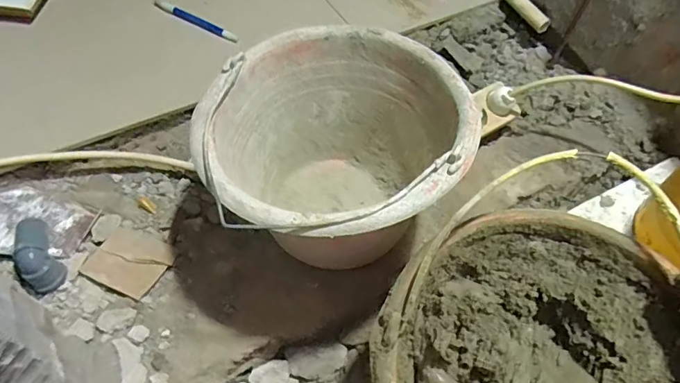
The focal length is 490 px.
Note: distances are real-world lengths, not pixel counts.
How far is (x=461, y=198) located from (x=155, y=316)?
0.375 metres

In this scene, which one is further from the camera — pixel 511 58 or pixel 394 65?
pixel 511 58

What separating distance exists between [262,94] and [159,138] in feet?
0.597

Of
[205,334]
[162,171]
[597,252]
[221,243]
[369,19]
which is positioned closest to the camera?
[597,252]

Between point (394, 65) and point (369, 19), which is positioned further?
point (369, 19)

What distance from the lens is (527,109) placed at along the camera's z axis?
2.338ft

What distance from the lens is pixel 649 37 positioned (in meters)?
0.632

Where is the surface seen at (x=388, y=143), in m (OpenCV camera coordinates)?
(0.058, -0.057, 0.573)

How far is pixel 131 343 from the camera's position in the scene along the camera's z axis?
0.457m

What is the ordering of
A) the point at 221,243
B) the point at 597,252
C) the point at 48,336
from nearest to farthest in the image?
the point at 48,336 → the point at 597,252 → the point at 221,243

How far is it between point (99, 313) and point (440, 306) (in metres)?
0.327

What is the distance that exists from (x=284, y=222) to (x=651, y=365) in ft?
0.994

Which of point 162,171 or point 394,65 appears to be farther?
point 162,171

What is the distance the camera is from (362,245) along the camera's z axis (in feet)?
1.707

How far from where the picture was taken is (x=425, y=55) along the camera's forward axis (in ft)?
1.582

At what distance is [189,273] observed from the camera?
51.1 cm

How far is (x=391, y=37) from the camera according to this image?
502 millimetres

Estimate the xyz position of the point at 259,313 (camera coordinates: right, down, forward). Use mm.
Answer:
(-81, 124, 492)

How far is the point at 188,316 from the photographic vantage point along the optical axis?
483mm

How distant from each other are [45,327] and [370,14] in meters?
0.576

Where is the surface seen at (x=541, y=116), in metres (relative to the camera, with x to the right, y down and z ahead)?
(0.293, -0.109, 0.706)

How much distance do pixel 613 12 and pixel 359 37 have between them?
37.6cm

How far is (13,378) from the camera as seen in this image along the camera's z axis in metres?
0.312
